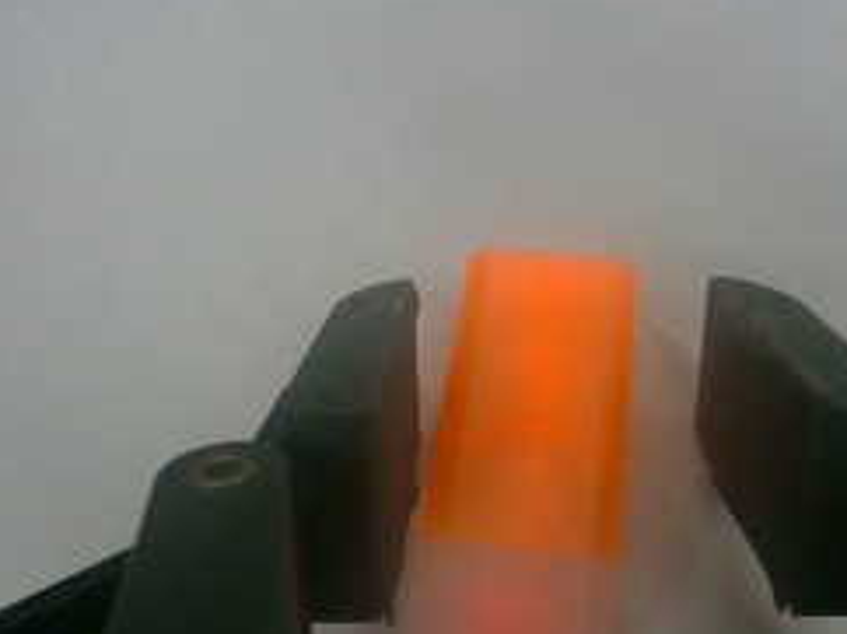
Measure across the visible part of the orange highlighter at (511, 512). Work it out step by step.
Real size ≈ 2.2 cm
Endpoints: (426, 506), (622, 521)
Size in pixels = √((622 − 426)² + (521 − 506)²) = 197 px
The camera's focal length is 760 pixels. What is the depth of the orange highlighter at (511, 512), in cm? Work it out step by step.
Distance from the camera = focal length × real size / size in pixels = 760 × 2.2 / 197 = 8.5 cm
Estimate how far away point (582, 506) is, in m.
0.09
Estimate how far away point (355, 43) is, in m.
0.14
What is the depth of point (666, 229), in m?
0.12
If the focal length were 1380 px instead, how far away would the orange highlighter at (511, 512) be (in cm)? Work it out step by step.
Distance from the camera = focal length × real size / size in pixels = 1380 × 2.2 / 197 = 15.4 cm
